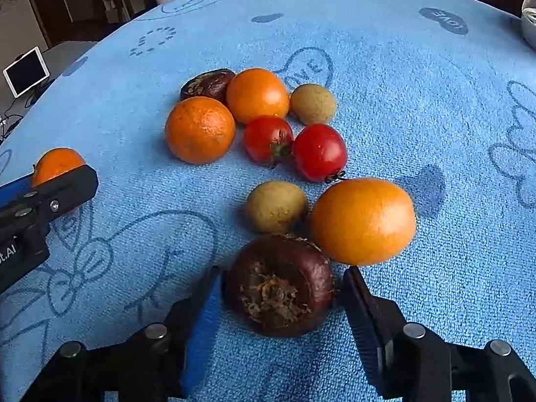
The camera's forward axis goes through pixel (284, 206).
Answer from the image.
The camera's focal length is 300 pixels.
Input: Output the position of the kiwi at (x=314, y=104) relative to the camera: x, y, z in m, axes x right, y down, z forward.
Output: (0.019, -0.055, 0.170)
